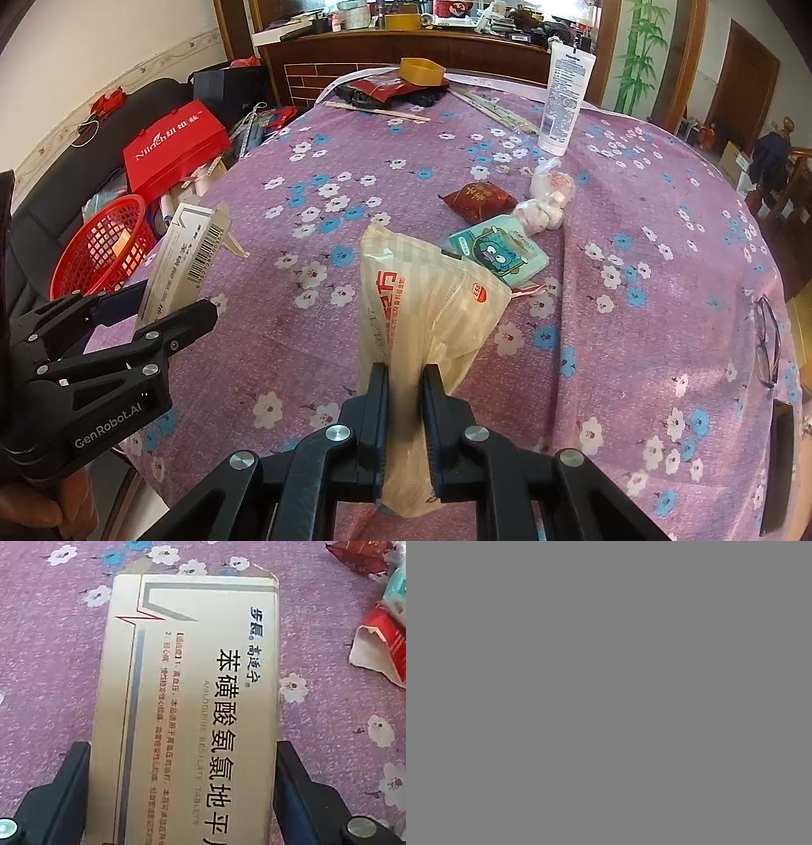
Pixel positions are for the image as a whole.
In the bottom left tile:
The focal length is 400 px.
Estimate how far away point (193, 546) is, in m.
0.31
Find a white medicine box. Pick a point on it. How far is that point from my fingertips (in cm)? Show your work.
Where the fingertips would meet: pixel (182, 751), depth ≈ 13.1 cm
White medicine box: pixel (186, 767), depth ≈ 10.1 cm
Ahead = object depth - fingertip depth = 10.1 - 13.1 = -3.0 cm
Right of the fingertips ≈ 0.1 cm
Down from the fingertips ≈ -0.3 cm
Total distance = sqrt(ahead^2 + right^2 + down^2) = sqrt((-3.0)^2 + 0.1^2 + (-0.3)^2) = 3.0 cm
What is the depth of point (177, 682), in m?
0.11
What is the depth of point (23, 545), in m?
0.30
